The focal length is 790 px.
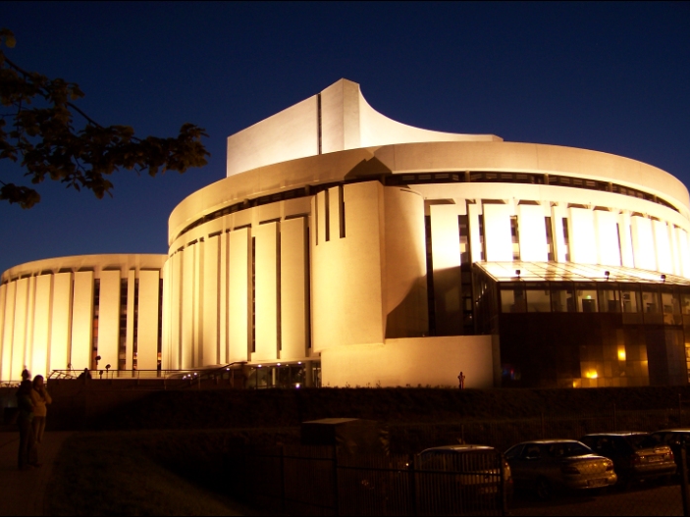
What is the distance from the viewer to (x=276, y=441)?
88.3 feet

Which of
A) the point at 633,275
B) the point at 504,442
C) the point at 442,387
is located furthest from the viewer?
the point at 633,275

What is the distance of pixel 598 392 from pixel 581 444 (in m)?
18.5

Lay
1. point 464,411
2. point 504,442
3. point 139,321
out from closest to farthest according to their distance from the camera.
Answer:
point 504,442 < point 464,411 < point 139,321

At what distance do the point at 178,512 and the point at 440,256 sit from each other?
1482 inches

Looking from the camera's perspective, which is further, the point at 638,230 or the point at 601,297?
the point at 638,230

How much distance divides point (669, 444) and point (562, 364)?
1990 centimetres

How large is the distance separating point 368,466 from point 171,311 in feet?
181

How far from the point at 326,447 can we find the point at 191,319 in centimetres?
4604

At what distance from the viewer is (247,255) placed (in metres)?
56.0

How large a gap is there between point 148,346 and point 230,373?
32.0 meters

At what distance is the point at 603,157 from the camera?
55.7 metres

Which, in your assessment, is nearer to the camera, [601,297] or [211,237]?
[601,297]

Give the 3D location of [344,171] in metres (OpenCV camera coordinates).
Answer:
(-0.07, -5.84, 52.78)

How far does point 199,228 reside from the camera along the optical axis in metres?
62.7

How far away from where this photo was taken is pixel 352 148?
2288 inches

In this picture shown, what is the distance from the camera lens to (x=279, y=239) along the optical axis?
179ft

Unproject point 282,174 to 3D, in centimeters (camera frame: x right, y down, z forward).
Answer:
(-443, -596, 5574)

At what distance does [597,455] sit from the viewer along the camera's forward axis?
18847 mm

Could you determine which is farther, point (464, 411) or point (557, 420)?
point (464, 411)

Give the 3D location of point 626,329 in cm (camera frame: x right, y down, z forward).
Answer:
(1483, 372, 4164)

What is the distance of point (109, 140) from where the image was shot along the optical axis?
11.5 m

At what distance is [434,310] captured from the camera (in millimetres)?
50049
